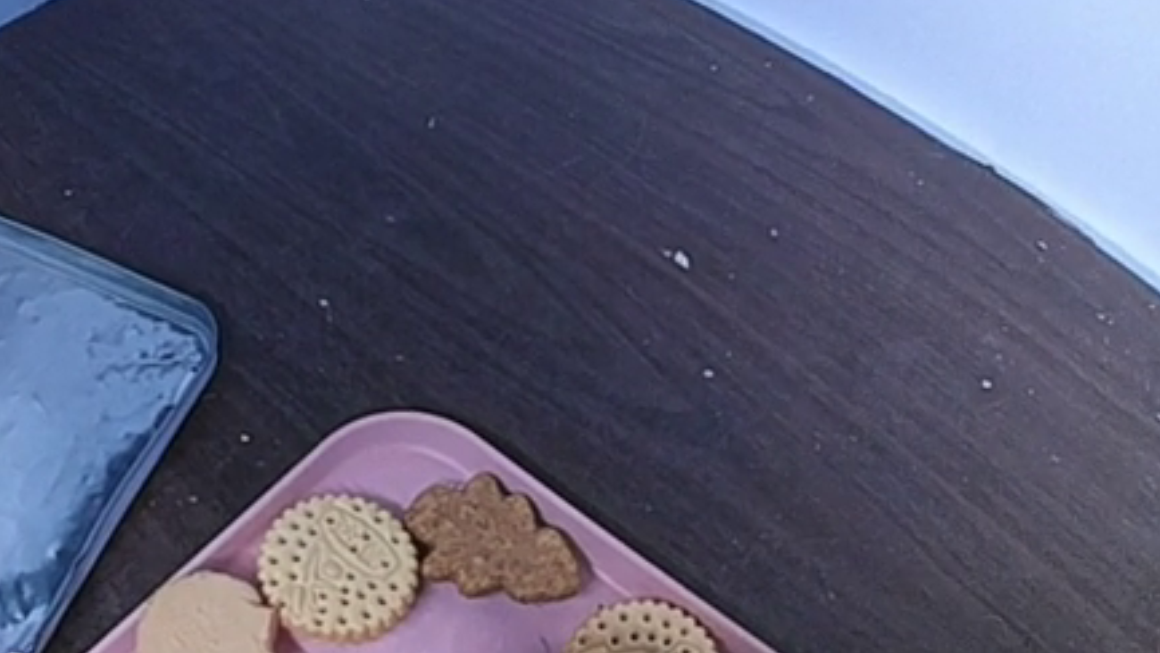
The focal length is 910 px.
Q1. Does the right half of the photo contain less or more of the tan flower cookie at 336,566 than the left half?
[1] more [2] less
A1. [2] less

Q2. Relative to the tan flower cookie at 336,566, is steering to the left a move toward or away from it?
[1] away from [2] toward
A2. [2] toward

